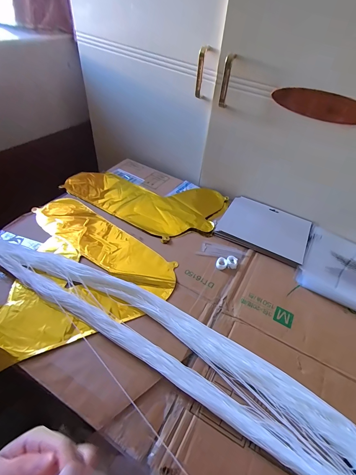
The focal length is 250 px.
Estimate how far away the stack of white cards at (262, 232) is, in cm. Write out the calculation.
Edge pixels: (223, 214), (306, 247)
Physical span ≈ 21.7 cm
Span in the image = √((306 − 223)² + (247 − 214)²) = 89 px
Depth = focal length × physical span ÷ span in the image = 250 × 21.7 ÷ 89 = 61.0 cm
